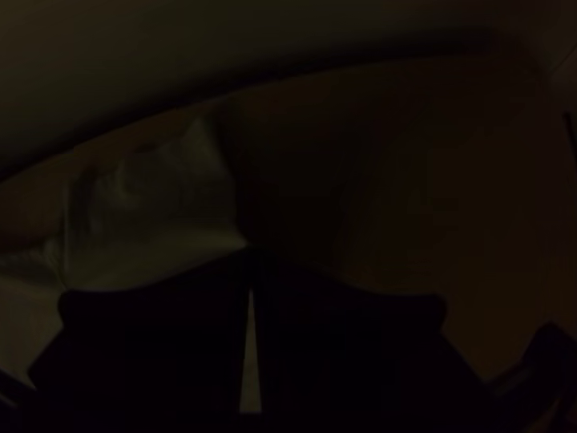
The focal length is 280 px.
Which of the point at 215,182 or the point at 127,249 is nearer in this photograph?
the point at 127,249

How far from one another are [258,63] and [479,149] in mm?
196

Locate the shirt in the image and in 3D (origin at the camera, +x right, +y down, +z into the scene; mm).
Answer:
[148, 216], at (-88, 2, 159)

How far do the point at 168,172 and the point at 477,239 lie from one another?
240 millimetres

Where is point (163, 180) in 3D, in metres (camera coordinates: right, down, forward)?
(-0.089, -0.025, 0.183)

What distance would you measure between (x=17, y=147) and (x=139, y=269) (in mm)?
260

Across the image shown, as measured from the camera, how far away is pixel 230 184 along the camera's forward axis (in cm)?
19.0

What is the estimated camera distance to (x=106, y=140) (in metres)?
0.203

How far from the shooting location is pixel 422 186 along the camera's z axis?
17.9 cm

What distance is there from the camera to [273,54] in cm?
19.6

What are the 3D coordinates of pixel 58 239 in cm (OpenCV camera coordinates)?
(-22.4, 3.1, 20.2)

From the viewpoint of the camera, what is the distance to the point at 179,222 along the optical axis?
0.518 feet

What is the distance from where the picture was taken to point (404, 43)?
201 millimetres

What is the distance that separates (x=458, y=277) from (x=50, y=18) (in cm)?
33.3

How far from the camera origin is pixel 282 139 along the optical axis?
18.9cm

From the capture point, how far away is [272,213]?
0.612 feet

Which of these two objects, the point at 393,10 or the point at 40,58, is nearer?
the point at 40,58
